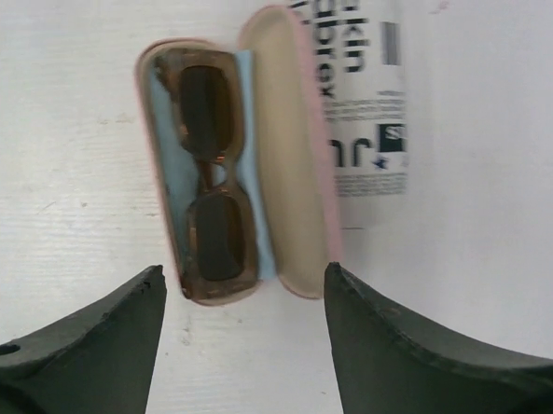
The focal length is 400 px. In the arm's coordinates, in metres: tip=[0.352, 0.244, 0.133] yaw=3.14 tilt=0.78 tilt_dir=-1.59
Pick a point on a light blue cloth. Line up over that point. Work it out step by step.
Light blue cloth: pixel (179, 170)
Spot straight below the gripper: (236, 235)
Error right in the picture: about -0.033 m
Error up in the picture: about 0.039 m
Picture right, in the arm's axes = (cos(yaw), sin(yaw)) = (cos(3.14), sin(3.14)) = (-1.000, 0.002)
Picture up, in the arm's axes = (-sin(yaw), cos(yaw)) = (-0.002, -1.000)
Move = error right * picture right + error up * picture up = -0.033 * (-1.000, 0.002) + 0.039 * (-0.002, -1.000) = (0.033, -0.039) m
Target = tip + move = (0.352, 0.244) + (0.033, -0.039) = (0.385, 0.205) m
Distance to move = sqrt(0.033^2 + (-0.039)^2) = 0.051 m
Lined up before moving (within 0.02 m)? 0.051 >= 0.02, so no
